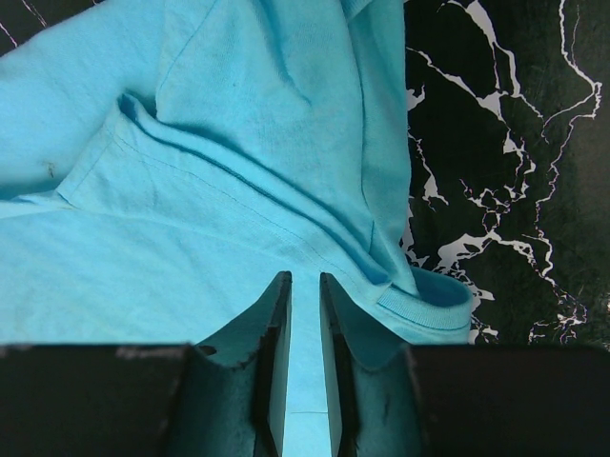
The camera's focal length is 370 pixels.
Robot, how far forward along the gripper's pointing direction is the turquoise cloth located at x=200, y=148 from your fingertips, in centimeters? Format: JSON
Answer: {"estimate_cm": 6.5}
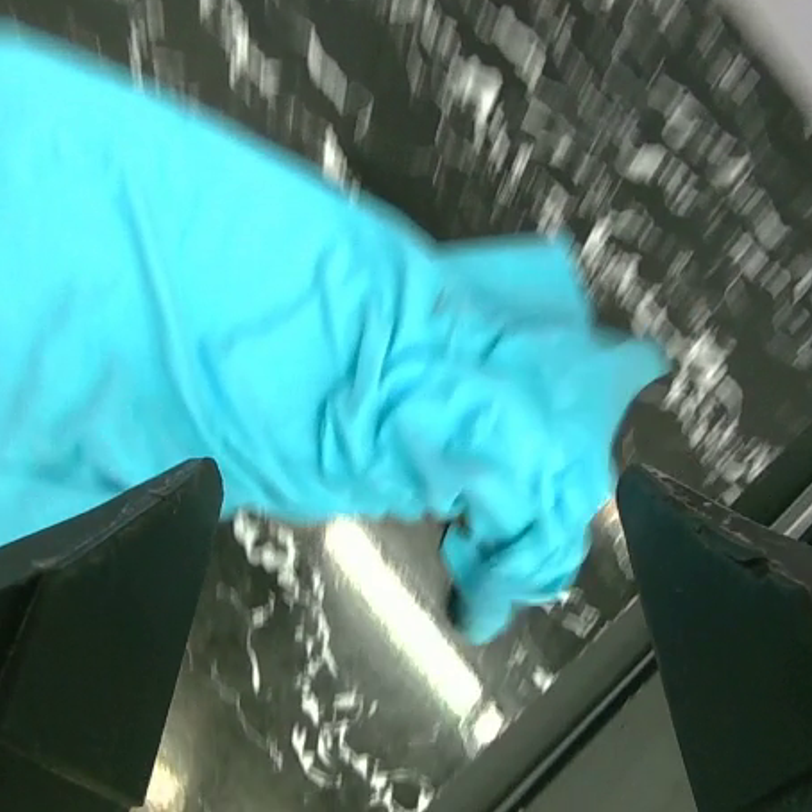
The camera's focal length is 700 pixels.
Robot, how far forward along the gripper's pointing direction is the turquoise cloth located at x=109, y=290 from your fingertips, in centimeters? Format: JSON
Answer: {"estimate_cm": 22.8}
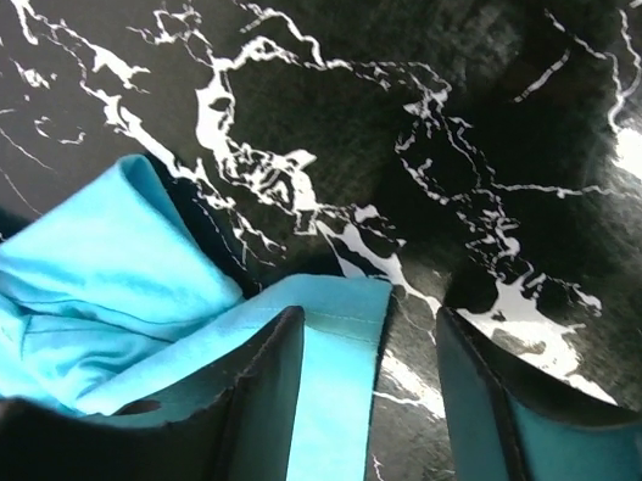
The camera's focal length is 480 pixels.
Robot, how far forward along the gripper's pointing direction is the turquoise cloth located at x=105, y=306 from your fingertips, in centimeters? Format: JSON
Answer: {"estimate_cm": 2.8}
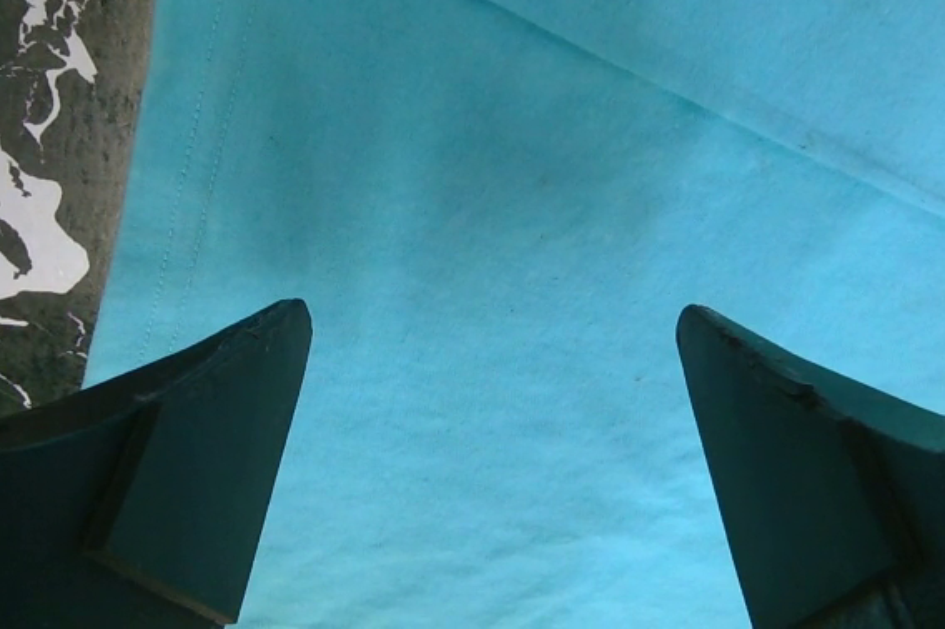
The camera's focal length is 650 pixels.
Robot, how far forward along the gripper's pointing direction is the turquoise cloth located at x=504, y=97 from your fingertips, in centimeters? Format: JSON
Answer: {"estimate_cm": 4.2}
